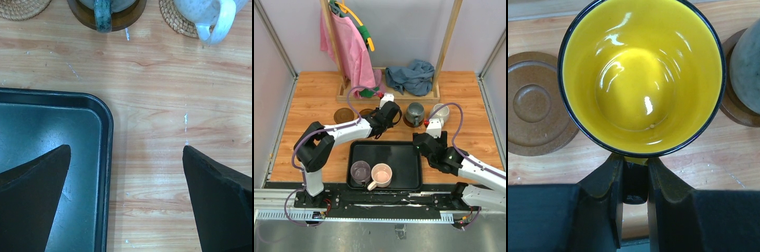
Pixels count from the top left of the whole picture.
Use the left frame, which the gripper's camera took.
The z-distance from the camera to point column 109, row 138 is 240 millimeters.
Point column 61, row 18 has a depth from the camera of 272 millimeters.
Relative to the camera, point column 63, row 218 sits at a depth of 254 millimeters.
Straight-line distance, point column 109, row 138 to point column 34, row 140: 97 millimeters.
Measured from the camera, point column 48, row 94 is 241 millimeters away.
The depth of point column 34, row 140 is 260 millimeters.
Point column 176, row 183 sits 263 millimeters from the camera.
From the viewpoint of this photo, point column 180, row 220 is 260 millimeters away.
